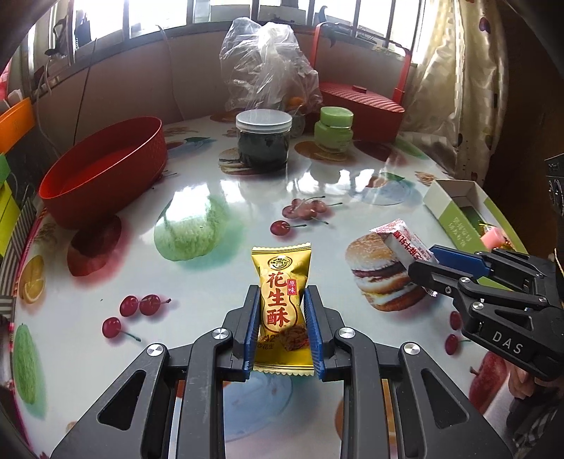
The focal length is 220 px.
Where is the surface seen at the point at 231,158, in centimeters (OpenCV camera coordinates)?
(-6.6, -10.7, 27.4)

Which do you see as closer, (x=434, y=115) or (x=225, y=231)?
(x=225, y=231)

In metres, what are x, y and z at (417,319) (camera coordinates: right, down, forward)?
(0.115, 0.069, 0.146)

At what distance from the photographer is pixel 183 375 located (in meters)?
0.062

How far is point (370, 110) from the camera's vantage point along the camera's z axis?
310 millimetres

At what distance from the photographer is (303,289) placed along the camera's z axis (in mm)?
115

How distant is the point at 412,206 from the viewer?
0.239 metres

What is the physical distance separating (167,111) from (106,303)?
40.9cm

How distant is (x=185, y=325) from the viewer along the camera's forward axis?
134 mm

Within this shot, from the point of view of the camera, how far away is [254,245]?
0.604ft

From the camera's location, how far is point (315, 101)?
0.319 meters

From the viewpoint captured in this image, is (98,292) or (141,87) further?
(141,87)

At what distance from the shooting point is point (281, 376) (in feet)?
0.388

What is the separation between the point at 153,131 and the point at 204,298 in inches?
10.99

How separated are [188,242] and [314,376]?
14.8cm

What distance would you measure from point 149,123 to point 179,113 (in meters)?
0.145

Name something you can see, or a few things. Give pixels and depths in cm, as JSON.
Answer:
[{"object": "yellow peanut-candy packet", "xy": [282, 282], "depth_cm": 11.4}, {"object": "plastic bag", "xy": [268, 67], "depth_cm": 24.8}, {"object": "green jar", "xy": [333, 129], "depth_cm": 28.0}, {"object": "red oval tub", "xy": [102, 173], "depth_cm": 15.7}, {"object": "tablecloth", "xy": [247, 191], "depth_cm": 22.9}]

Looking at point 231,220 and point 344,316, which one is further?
point 231,220
